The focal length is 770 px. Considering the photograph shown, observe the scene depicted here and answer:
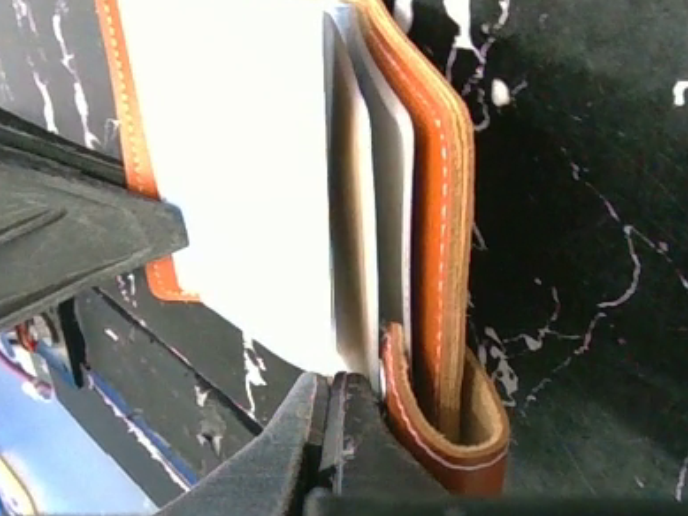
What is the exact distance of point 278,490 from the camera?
0.085 meters

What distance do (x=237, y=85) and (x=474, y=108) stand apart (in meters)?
0.057

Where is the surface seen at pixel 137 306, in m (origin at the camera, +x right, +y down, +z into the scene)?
(-0.085, 0.020, 0.319)

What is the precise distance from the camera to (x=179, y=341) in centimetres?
30.0

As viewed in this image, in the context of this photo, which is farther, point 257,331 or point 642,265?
point 257,331

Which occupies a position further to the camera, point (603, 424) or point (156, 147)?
point (156, 147)

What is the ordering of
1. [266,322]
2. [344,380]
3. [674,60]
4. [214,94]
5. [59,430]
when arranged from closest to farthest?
1. [674,60]
2. [344,380]
3. [214,94]
4. [266,322]
5. [59,430]

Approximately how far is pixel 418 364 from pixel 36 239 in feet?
0.427

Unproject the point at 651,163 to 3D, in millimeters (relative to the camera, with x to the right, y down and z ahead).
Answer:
(50, -15, 124)

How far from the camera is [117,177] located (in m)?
0.230

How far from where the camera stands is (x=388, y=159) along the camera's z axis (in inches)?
5.53

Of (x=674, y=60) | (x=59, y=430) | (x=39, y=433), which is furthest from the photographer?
(x=39, y=433)

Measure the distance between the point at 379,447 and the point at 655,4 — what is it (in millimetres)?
77

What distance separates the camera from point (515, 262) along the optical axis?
15.4 centimetres

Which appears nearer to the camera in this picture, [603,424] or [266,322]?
[603,424]

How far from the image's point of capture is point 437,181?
0.132 meters

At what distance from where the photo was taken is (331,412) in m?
0.121

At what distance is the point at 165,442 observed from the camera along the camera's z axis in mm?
364

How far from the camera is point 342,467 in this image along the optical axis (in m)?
0.093

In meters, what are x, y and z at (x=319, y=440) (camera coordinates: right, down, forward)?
(-0.003, 0.026, 0.109)

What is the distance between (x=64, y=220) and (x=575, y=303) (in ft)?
0.479

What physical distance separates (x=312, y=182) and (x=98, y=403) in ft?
0.967
